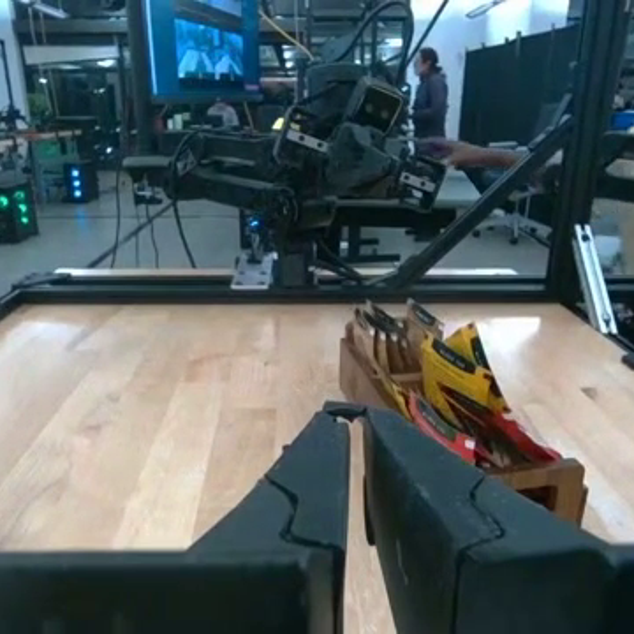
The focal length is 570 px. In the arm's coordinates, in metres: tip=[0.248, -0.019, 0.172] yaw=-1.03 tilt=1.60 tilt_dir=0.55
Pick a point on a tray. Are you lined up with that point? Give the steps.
Tray: at (557, 474)
Going straight down, the gripper lands: below the picture
Offset right in the picture ≈ 0.131 m
Offset up in the picture ≈ 0.169 m
Picture right, in the arm's axes = (cos(yaw), sin(yaw)) = (cos(-1.03), sin(-1.03)) = (0.515, -0.857)
Picture up, in the arm's axes = (-sin(yaw), cos(yaw)) = (0.857, 0.515)
Move = offset right * picture right + offset up * picture up = 0.131 * (0.515, -0.857) + 0.169 * (0.857, 0.515) = (0.212, -0.025) m
Goal = tip + move = (0.248, -0.019) + (0.212, -0.025) = (0.460, -0.044) m
Length of the move = sqrt(0.212^2 + (-0.025)^2) = 0.213 m
Lined up (within 0.02 m)? 0.213 >= 0.02, so no
